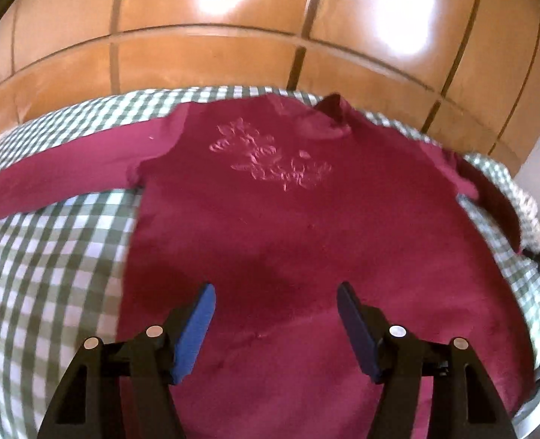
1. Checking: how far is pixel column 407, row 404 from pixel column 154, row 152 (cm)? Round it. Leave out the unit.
26
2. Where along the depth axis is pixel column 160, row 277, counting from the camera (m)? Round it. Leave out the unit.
0.14
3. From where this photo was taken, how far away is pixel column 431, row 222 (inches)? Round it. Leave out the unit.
8
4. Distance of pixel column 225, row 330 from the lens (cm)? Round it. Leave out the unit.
12
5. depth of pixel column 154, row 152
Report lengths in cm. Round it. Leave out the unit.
21
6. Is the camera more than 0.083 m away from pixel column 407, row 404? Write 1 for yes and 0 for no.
0
